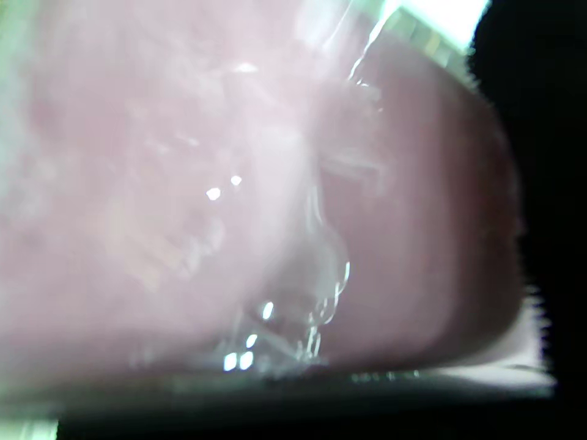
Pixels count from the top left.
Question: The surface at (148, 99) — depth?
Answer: 11.0 centimetres, roughly.

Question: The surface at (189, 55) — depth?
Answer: About 11.5 centimetres.

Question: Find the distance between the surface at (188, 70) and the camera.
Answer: Around 11.5 centimetres.

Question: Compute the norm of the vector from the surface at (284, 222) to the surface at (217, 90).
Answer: I get 5.2 centimetres.

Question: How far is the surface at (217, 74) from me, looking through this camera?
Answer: 11.8 centimetres from the camera.

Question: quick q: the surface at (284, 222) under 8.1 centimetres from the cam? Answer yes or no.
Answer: No

